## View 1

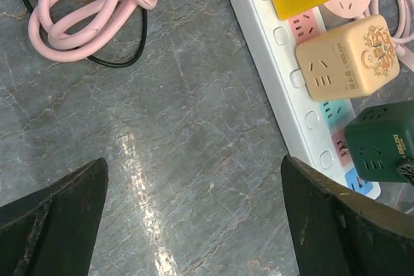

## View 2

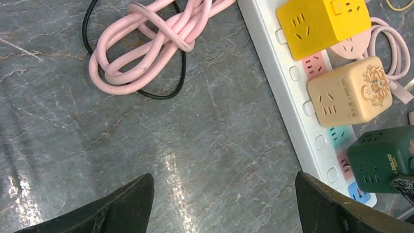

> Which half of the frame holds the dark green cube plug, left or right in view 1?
Right
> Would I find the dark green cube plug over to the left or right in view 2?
Right
